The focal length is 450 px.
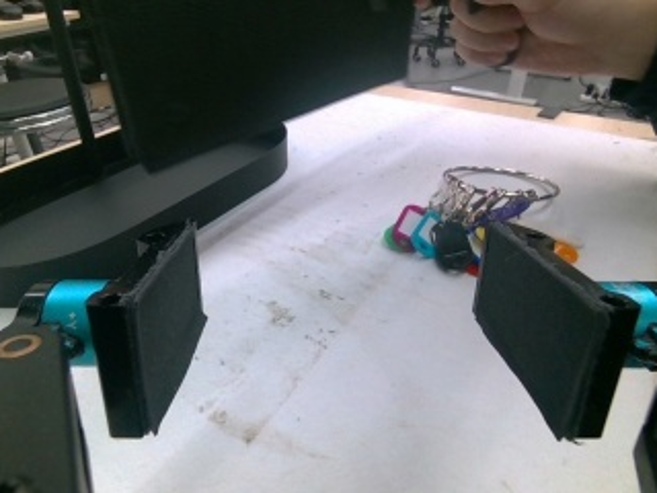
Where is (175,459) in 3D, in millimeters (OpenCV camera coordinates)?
(-64, 88, 181)

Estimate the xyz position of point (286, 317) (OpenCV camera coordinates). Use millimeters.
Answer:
(-24, 40, 250)

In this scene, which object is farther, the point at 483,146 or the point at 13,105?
the point at 13,105

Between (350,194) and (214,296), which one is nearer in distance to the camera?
(214,296)

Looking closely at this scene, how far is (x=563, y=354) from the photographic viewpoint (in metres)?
0.08

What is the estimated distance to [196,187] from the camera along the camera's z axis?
37.8 cm

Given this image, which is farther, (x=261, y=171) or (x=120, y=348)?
(x=261, y=171)

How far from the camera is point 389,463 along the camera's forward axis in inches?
7.18

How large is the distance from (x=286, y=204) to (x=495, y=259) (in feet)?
0.85

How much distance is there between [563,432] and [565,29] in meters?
0.31

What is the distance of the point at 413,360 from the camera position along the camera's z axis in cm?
22.6

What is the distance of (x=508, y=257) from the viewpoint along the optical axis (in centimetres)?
10.0

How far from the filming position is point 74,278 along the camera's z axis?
10.19 inches

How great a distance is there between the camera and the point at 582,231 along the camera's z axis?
1.069 ft

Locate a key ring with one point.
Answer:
(491,190)

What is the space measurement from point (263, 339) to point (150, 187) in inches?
8.27

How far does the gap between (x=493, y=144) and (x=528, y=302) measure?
0.40 meters

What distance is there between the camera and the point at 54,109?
0.98m
